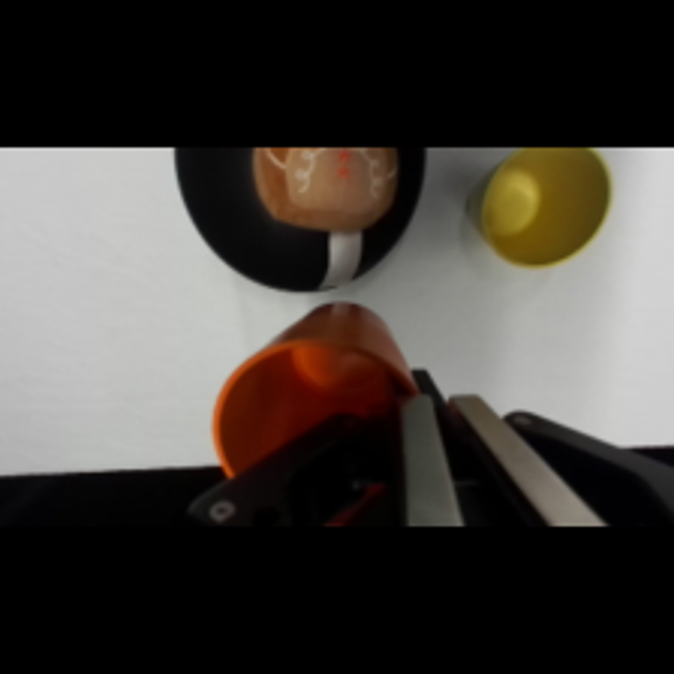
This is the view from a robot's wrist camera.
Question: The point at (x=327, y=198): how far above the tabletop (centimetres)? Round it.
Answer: Its height is 8 cm.

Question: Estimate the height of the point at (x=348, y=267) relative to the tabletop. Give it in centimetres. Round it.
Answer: It's 5 cm up.

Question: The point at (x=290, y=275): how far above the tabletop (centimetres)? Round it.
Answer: Its height is 5 cm.

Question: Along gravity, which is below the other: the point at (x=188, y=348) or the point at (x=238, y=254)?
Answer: It's the point at (x=188, y=348).

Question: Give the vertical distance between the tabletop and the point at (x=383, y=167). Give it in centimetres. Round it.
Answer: It's 7 cm up.

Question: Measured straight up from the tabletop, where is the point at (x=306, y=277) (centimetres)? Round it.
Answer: It's 5 cm up.

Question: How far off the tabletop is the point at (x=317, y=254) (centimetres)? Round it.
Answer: Its height is 3 cm.

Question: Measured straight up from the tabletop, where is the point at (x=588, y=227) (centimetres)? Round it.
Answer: Its height is 7 cm.

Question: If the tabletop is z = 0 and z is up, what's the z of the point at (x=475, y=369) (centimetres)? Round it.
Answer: Its height is 0 cm.

